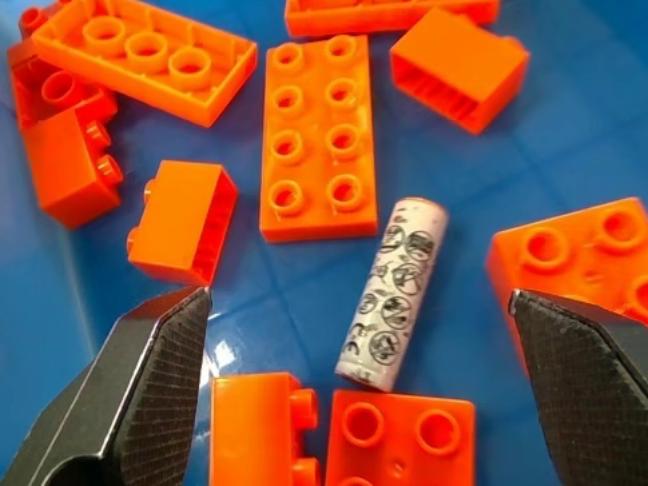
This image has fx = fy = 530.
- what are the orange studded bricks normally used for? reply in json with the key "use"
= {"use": "building toy structures"}
- Measure the straight-line distance from the spot at <40, 190> to the spot at <197, 365>. Measure in cm. Roughly is fine. Leave out the unit.
= 10
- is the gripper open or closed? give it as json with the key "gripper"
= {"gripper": "open"}
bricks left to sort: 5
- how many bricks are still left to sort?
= there are 5 bricks left to sort.
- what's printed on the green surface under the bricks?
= the surface is blue, not green
- Please give distance of the spot at <616, 30> from the long brick at <318, 135>. Measure in cm. Roughly is fine. Leave out the unit.
= 10
- How far off is the square brick at <400, 474> from the battery at <392, 294>, in cm? Roughly is fine. Leave out the unit.
= 4
